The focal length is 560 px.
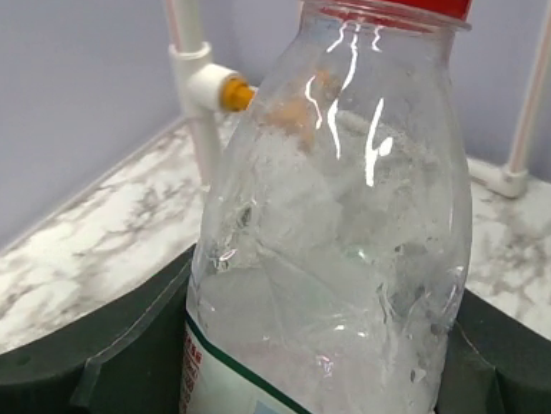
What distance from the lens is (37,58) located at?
728 millimetres

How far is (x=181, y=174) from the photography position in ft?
2.871

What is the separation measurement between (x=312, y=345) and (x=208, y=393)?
0.074 ft

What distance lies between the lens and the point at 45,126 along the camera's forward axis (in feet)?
2.547

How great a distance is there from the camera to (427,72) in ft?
0.300

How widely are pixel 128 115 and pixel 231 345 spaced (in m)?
0.844

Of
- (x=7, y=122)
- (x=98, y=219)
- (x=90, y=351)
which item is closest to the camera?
(x=90, y=351)

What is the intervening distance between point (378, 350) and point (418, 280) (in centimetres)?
1.3

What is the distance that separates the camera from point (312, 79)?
0.304 feet

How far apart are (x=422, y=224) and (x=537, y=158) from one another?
86.3 cm

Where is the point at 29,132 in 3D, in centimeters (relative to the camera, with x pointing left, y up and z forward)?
(31.8, 9.7, 75.8)

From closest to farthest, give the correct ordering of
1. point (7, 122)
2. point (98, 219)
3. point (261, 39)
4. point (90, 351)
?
point (90, 351)
point (7, 122)
point (98, 219)
point (261, 39)

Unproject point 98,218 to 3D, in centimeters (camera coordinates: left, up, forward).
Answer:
(24.5, -1.5, 81.2)

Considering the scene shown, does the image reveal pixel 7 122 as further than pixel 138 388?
Yes

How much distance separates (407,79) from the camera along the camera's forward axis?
9.0 cm

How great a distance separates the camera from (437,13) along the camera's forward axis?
8.8 centimetres

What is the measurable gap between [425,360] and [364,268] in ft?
0.060

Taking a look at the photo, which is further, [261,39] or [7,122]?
[261,39]

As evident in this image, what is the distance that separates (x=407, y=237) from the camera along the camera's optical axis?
0.294 feet

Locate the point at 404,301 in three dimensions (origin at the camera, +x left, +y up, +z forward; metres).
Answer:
(-0.021, -0.015, 0.089)

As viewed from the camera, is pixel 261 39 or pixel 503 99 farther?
pixel 261 39

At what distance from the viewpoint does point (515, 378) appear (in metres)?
0.061

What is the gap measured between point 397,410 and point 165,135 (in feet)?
2.958
